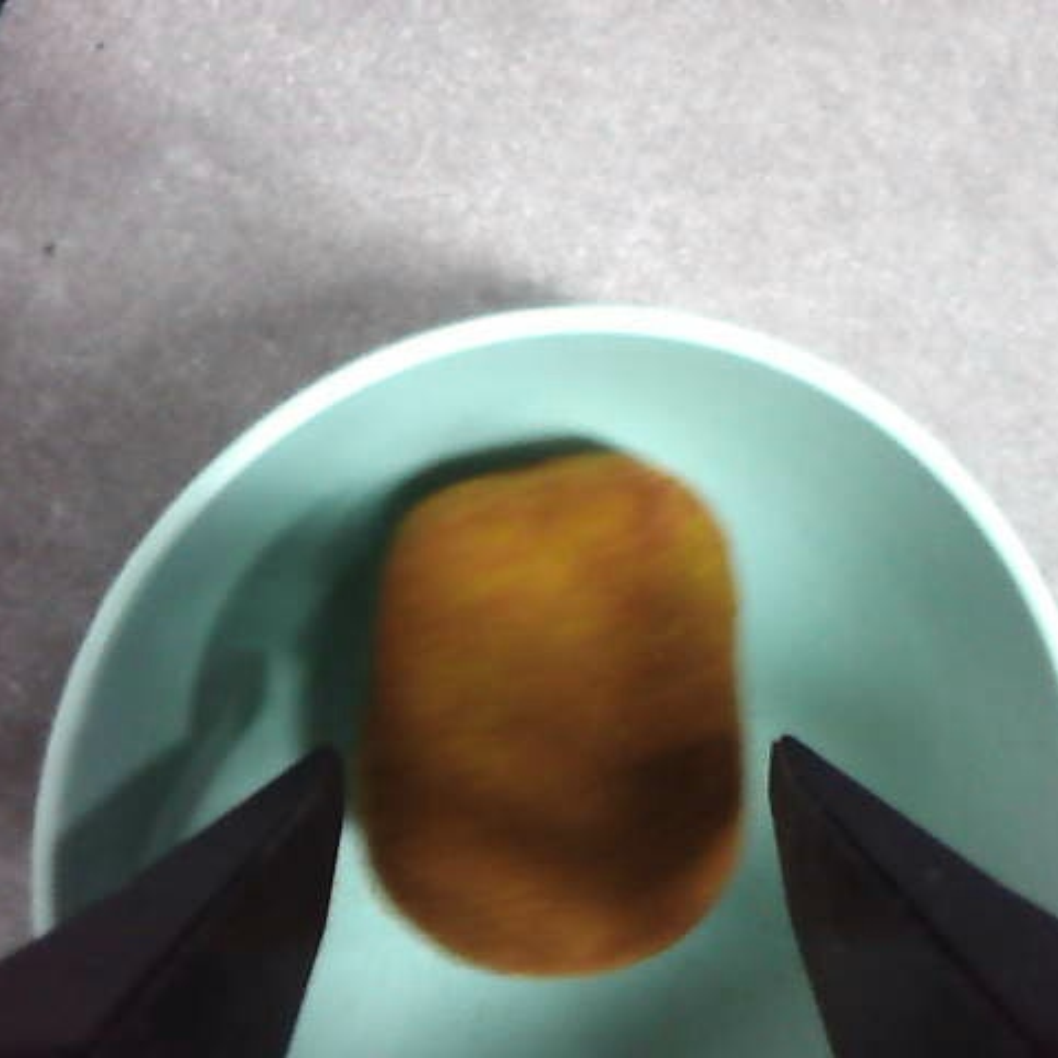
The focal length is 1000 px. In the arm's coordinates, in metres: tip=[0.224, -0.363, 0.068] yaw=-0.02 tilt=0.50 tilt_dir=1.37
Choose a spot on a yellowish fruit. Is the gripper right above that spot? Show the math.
Yellowish fruit: at (549, 660)
Spot straight below the gripper: (569, 770)
Error right in the image ~ -0.002 m
Error up in the image ~ 0.014 m
Image right, in the arm's axes = (cos(yaw), sin(yaw)) = (cos(-0.02), sin(-0.02)) = (1.000, -0.020)
Image up, in the arm's axes = (-sin(yaw), cos(yaw)) = (0.020, 1.000)
Move = error right * image right + error up * image up = -0.002 * (1.000, -0.020) + 0.014 * (0.020, 1.000) = (-0.002, 0.014) m
Goal = tip + move = (0.224, -0.363) + (-0.002, 0.014) = (0.222, -0.349) m
Distance to move = sqrt((-0.002)**2 + 0.014**2) = 0.014 m
Lined up (within 0.02 m)? 0.014 < 0.02, so yes
